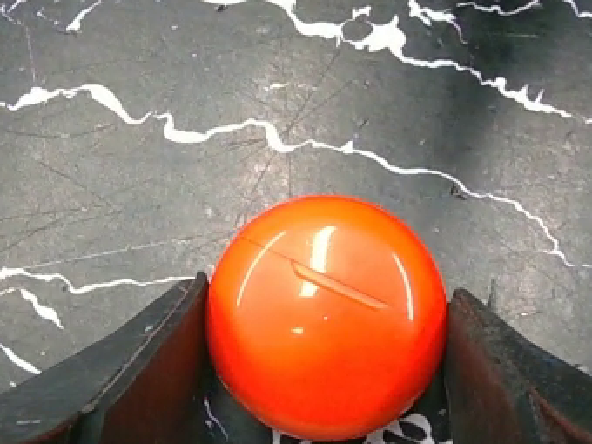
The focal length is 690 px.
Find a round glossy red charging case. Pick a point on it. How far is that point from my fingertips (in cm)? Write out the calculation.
Where the fingertips would meet: at (327, 307), depth ≈ 14.9 cm
Round glossy red charging case: at (326, 316), depth ≈ 12.9 cm
Ahead = object depth − fingertip depth = 12.9 − 14.9 = -2.0 cm
Right of the fingertips ≈ 0.0 cm
Down from the fingertips ≈ -0.1 cm
Straight-line distance = √(ahead² + right² + down²) = √((-2.0)² + 0.0² + (-0.1)²) = 2.0 cm
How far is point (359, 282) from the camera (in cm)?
13.0
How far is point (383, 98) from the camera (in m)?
0.162
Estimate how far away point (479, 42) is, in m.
0.165
